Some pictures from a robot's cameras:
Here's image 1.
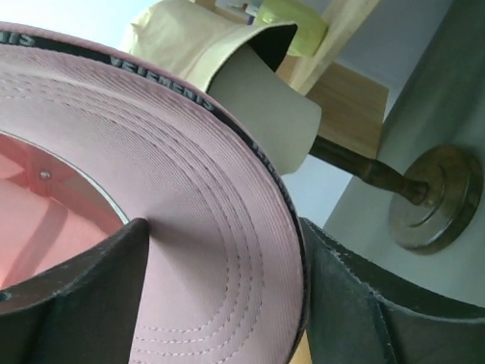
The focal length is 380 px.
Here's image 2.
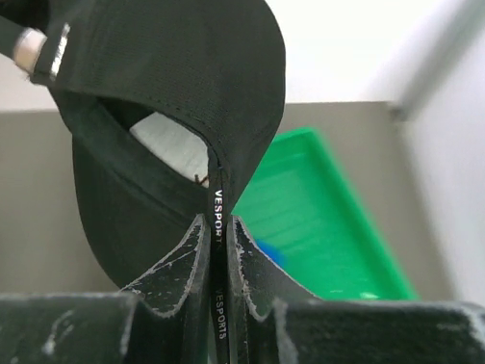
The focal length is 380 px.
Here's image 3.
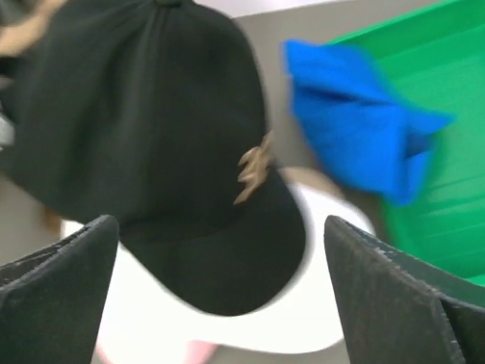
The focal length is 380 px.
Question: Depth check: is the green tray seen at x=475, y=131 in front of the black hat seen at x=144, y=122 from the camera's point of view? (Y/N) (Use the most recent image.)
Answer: N

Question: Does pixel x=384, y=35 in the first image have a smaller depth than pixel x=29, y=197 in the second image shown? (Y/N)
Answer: N

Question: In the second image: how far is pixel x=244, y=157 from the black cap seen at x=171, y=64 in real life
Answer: about 4.2 centimetres

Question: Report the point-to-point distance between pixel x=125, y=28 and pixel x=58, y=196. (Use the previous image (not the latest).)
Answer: about 53.4 centimetres

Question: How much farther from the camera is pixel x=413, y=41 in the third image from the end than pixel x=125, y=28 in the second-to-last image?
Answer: 62.8 centimetres

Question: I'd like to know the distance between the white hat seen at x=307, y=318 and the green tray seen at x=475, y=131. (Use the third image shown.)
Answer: about 33.8 centimetres

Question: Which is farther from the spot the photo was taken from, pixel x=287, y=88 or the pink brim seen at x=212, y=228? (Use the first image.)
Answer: pixel x=287, y=88

